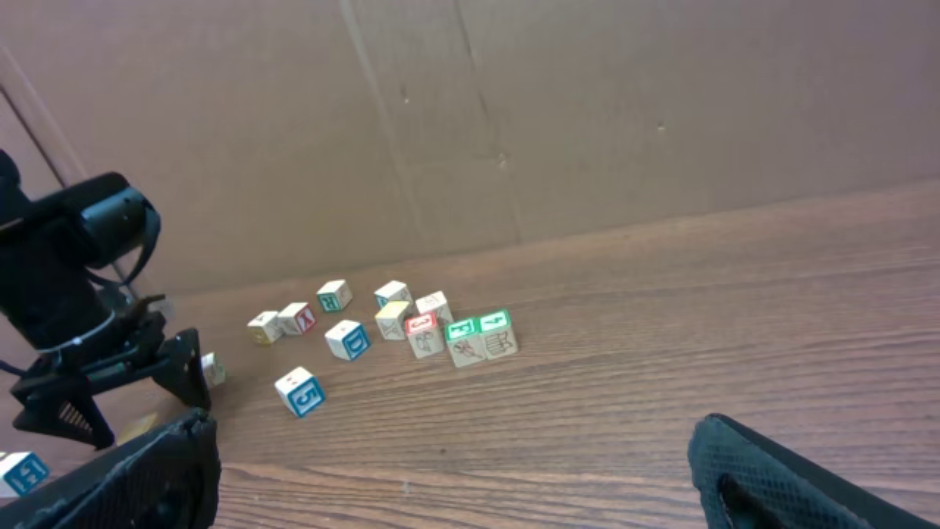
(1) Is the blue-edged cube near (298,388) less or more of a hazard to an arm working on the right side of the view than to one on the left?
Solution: Less.
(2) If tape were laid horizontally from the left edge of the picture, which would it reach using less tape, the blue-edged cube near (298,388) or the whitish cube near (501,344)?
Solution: The blue-edged cube.
